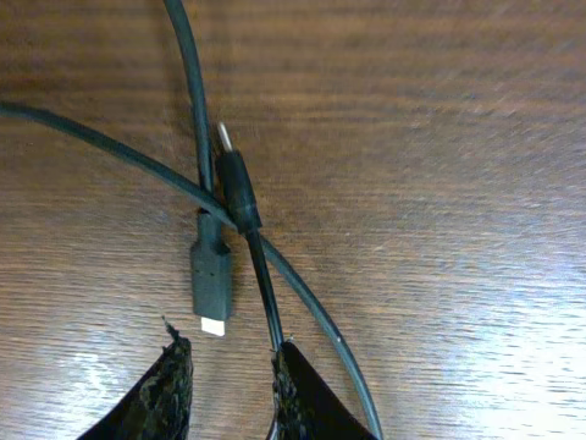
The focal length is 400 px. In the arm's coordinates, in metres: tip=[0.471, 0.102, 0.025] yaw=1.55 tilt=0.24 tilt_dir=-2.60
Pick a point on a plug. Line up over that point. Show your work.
Plug: pixel (211, 260)
Spot straight below the gripper: (251, 300)
Gap right in the picture ~ -0.012 m
Gap up in the picture ~ 0.015 m
Picture right, in the arm's axes = (cos(yaw), sin(yaw)) = (cos(1.55), sin(1.55)) = (0.021, 1.000)
Picture up, in the arm's axes = (-sin(yaw), cos(yaw)) = (-1.000, 0.021)
Move = gap right * picture right + gap up * picture up = -0.012 * (0.021, 1.000) + 0.015 * (-1.000, 0.021) = (-0.015, -0.012) m
New position = tip + move = (0.471, 0.102) + (-0.015, -0.012) = (0.456, 0.090) m
Length of the move = sqrt((-0.015)**2 + (-0.012)**2) = 0.019 m
Lined up already (within 0.02 m)? 0.019 < 0.02, so yes
